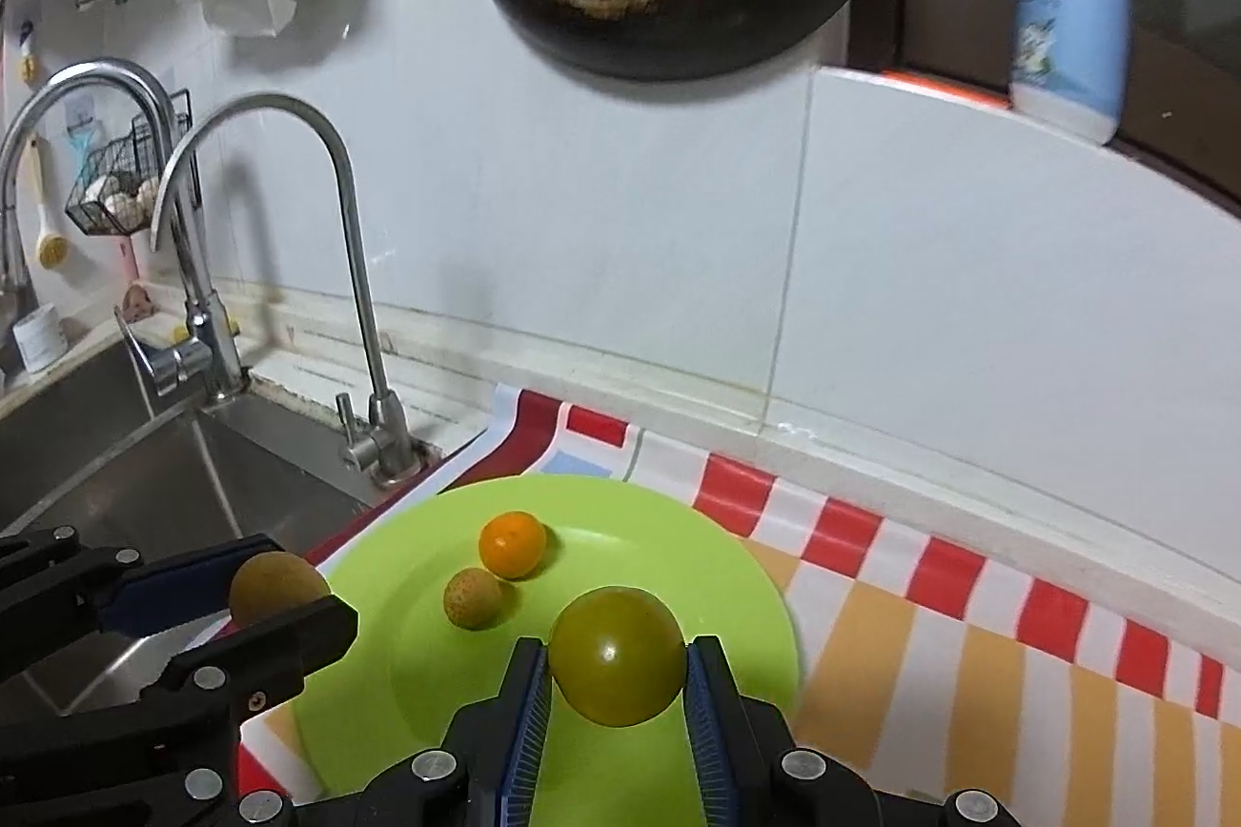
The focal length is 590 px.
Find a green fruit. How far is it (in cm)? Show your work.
Pixel: (616, 643)
Endpoints: (586, 592), (649, 718)
Size in the image = √((649 − 586)² + (718 − 592)²) = 141 px
Physical size ≈ 2.7 cm
Distance from the camera = focal length × physical size ÷ size in the image = 590 × 2.7 ÷ 141 = 11.3 cm
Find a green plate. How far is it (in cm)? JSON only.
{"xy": [616, 807], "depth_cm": 19.0}
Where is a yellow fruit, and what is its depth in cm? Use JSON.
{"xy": [272, 583], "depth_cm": 13.8}
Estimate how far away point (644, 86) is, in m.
0.25
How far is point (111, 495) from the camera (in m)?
0.37
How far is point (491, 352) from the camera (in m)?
0.40
